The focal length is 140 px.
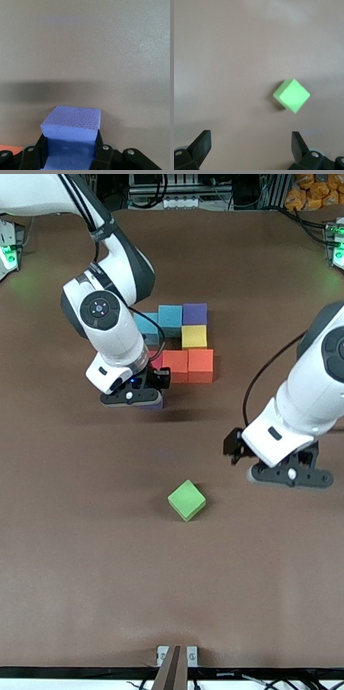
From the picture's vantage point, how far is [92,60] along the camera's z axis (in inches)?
6.93

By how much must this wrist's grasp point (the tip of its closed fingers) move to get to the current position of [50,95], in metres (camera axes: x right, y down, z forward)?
(-0.033, -0.046, 0.027)

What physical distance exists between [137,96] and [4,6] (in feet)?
0.700

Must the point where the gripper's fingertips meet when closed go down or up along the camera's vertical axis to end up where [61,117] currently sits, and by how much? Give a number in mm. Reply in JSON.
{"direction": "up", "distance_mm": 26}

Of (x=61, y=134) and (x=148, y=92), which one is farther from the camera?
(x=148, y=92)

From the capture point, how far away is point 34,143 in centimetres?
20.4

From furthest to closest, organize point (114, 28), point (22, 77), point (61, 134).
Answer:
point (22, 77) > point (114, 28) > point (61, 134)

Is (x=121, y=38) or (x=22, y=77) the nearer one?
(x=121, y=38)

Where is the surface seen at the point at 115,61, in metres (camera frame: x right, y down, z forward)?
(0.038, -0.029, 0.173)

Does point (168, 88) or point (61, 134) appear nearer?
point (61, 134)

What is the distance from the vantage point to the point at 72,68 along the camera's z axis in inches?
7.11

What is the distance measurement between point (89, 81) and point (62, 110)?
50 millimetres

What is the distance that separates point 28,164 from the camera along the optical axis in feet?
0.285

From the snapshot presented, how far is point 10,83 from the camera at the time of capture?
0.196 metres

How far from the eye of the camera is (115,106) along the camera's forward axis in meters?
0.180

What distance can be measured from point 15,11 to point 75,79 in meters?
0.124

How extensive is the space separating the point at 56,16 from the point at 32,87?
10.0 centimetres

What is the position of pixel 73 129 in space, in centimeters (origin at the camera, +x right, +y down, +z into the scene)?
(-1.0, 4.1, 12.7)

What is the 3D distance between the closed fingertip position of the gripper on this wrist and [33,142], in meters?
0.080

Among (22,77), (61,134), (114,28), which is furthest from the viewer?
(22,77)

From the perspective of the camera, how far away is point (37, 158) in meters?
0.099

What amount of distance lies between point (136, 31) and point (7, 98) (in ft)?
0.653

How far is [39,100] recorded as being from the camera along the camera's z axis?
19.3 centimetres

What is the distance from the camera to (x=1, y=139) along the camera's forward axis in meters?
0.211

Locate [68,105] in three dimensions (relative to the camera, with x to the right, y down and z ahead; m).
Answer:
(-0.023, 0.028, 0.188)

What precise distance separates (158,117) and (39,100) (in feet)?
0.526

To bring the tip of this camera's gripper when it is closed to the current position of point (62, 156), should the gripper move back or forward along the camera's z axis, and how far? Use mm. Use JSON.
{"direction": "back", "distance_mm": 28}
